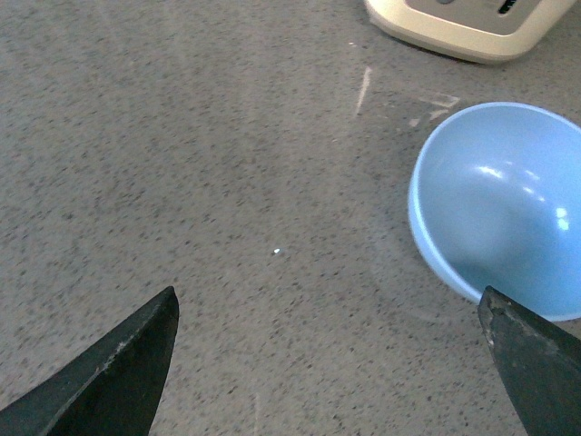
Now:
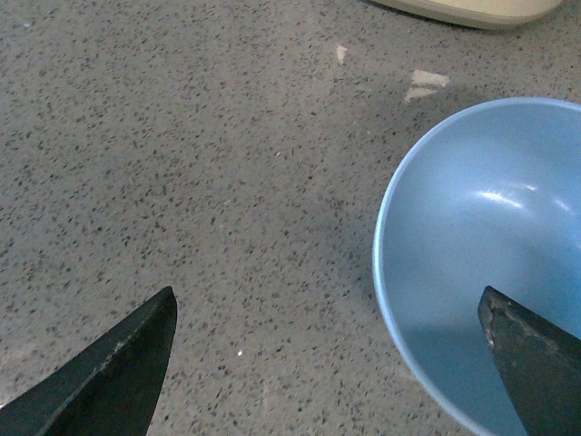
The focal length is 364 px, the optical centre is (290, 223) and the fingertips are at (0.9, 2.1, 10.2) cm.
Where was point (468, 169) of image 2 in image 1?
[469, 151]
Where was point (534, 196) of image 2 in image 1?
[512, 169]
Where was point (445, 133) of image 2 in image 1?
[454, 124]
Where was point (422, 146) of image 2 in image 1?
[438, 133]
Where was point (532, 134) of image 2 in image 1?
[512, 128]
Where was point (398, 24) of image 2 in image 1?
[418, 57]
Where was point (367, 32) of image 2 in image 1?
[396, 61]
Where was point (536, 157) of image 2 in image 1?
[515, 143]
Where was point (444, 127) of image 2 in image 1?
[453, 119]
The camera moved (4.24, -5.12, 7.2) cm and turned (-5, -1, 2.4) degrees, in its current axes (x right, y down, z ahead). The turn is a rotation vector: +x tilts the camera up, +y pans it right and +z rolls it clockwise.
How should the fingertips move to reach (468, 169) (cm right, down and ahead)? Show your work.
Match in image 1: (469, 151)
Lens distortion: small
Without the rotation = (469, 151) rotated by (5, 1, -2.4) degrees = (477, 109)
Parallax in y = 109 - 169 = -60 px
Pixels from centre = 109 - 223 = -114 px
Depth = (focal length * move down - pixels from centre * move ahead) / parallax = (364 * (-5.12) - (-114) * 7.2) / (-60) = (-1863.68 - (-820.8)) / (-60) = -1042.88 / (-60) = 17.4 cm
Right of the camera = (x - centre x) * depth / focal length = (468 - 290) * 17.4 / 364 = 8.5 cm
Down from the camera = (y - centre y) * depth / focal length = (169 - 223) * 17.4 / 364 = -2.6 cm
From the fingertips = (right, down, depth) - fingertips = (8.5, -2.6, 17.4) - (0.9, 2.1, 10.2) = (7.6, -4.7, 7.2) cm
If I closed now, would that point be between the fingertips? no
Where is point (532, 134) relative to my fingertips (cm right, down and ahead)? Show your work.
Match in image 1: (512, 128)
Lens distortion: small
Without the rotation = (512, 128) rotated by (5, 1, -2.4) degrees = (522, 82)
Parallax in y = 82 - 134 = -52 px
Pixels from centre = 82 - 223 = -141 px
Depth = (focal length * move down - pixels from centre * move ahead) / parallax = (364 * (-5.12) - (-141) * 7.2) / (-52) = (-1863.68 - (-1015.2)) / (-52) = -848.48 / (-52) = 16.3 cm
Right of the camera = (x - centre x) * depth / focal length = (532 - 290) * 16.3 / 364 = 10.8 cm
Down from the camera = (y - centre y) * depth / focal length = (134 - 223) * 16.3 / 364 = -4.0 cm
From the fingertips = (right, down, depth) - fingertips = (10.8, -4.0, 16.3) - (0.9, 2.1, 10.2) = (9.9, -6.1, 6.1) cm
If I closed now, would that point be between the fingertips? no
